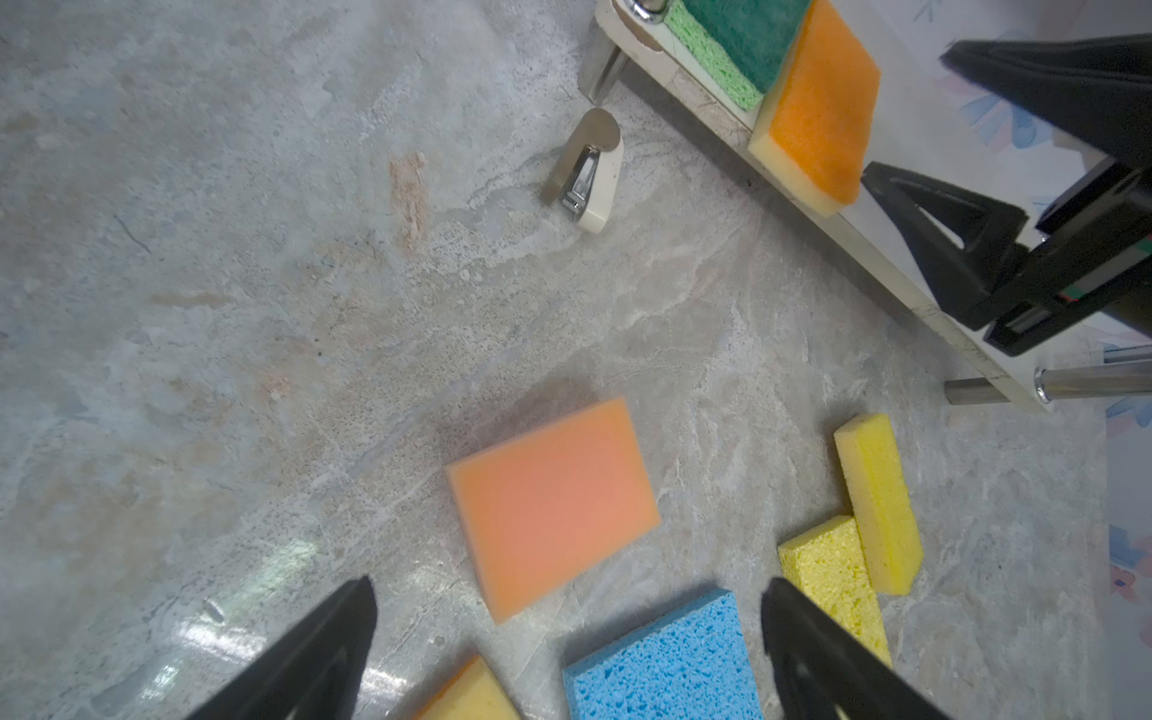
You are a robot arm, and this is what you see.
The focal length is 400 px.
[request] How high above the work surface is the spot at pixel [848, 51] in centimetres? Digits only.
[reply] 8.5
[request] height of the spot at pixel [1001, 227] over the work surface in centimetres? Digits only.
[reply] 14.1
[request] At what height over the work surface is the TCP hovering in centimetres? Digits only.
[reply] 13.1
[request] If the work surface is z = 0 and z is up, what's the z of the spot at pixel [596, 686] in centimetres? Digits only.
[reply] 2.0
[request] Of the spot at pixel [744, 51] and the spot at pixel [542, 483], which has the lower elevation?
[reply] spot at pixel [542, 483]
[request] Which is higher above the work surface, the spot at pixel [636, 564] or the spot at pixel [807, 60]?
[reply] spot at pixel [807, 60]
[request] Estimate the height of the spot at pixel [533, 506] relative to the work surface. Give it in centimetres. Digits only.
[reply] 3.0
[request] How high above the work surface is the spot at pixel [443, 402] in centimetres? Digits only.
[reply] 0.0
